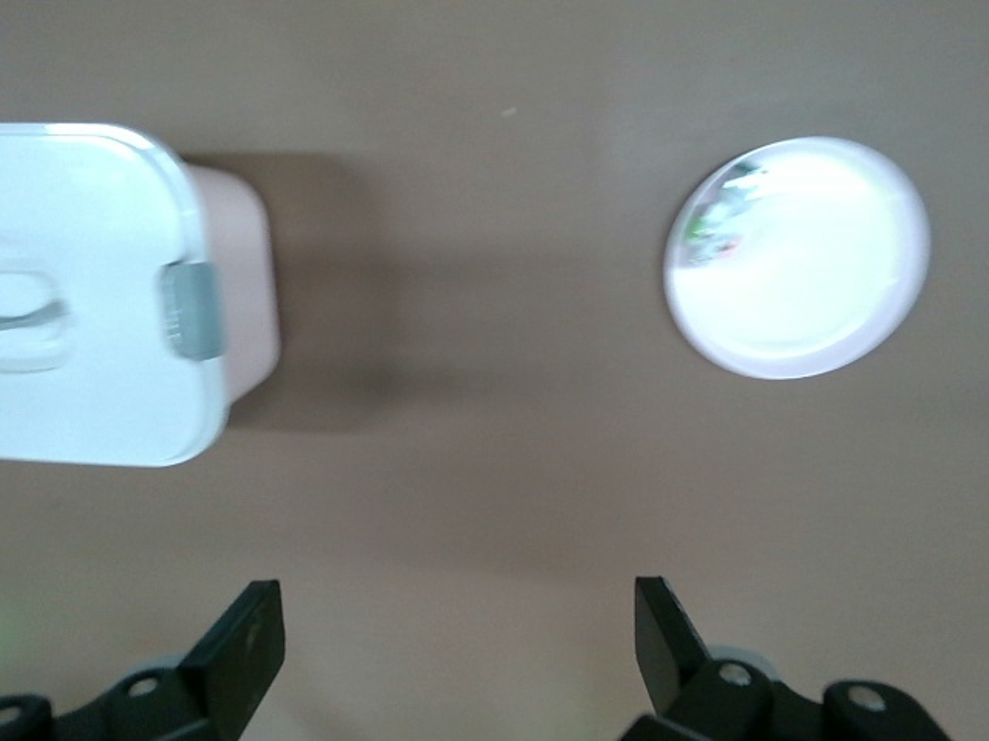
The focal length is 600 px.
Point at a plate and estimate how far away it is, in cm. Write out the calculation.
Location: (798, 250)
Edges: (667, 291), (928, 225)
Size in pixels = √((928 - 667)² + (291 - 225)²) = 269 px
Physical size ≈ 20.2 cm
Distance = focal length · physical size / size in pixels = 600 · 20.2 / 269 = 45.1 cm
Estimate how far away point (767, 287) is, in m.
0.483
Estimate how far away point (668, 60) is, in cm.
45.3
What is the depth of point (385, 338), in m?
0.547
